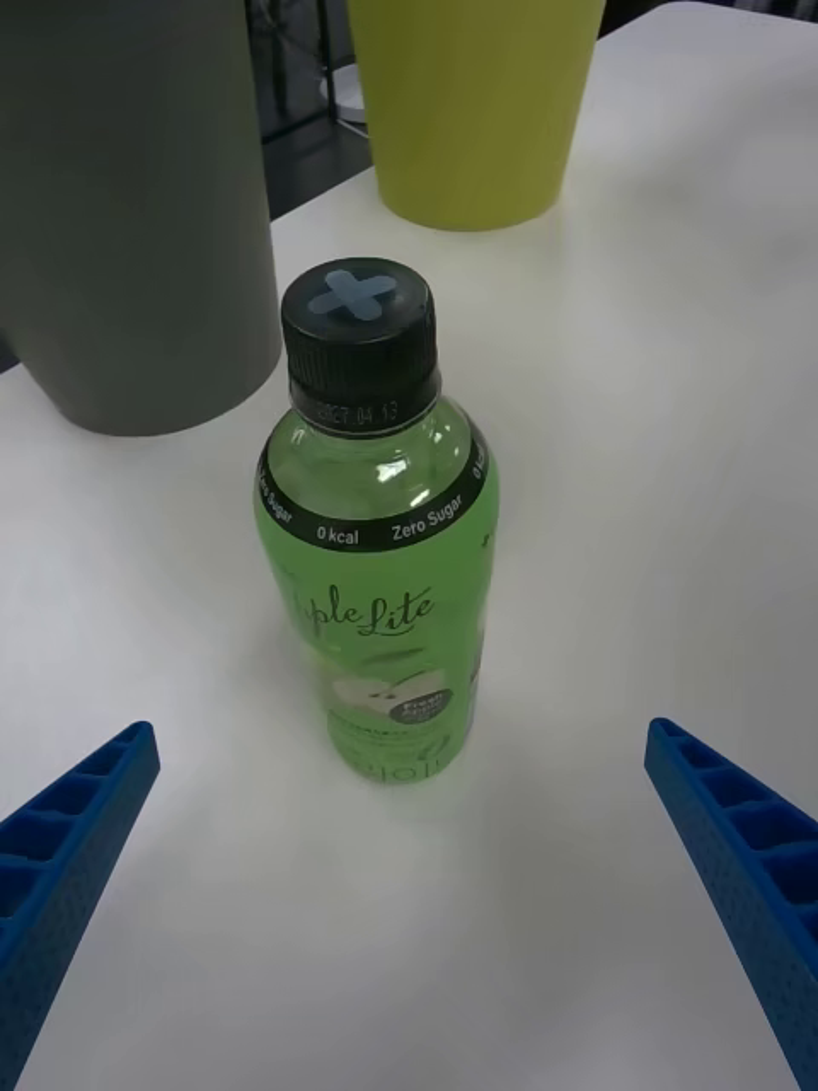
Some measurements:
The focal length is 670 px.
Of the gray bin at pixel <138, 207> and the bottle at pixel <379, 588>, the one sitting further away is the gray bin.
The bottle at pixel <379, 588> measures 2 in across.
